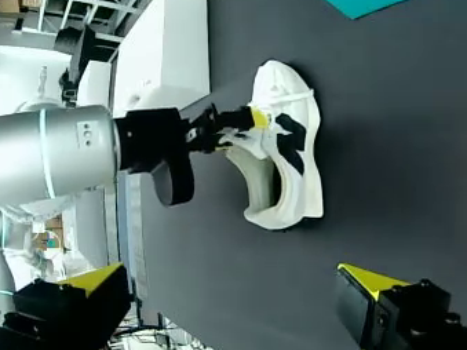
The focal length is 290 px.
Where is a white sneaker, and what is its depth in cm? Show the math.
Pixel: (281, 145)
Edges: (231, 146), (313, 144)
Size in the image = sqrt((313 - 231)**2 + (146 - 144)**2) = 82 px
Real size ~ 13.2 cm
Distance from the camera = focal length * real size / size in the image = 290 * 13.2 / 82 = 46.7 cm
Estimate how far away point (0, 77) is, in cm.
347.8
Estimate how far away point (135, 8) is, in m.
3.68
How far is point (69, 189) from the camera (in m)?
0.27
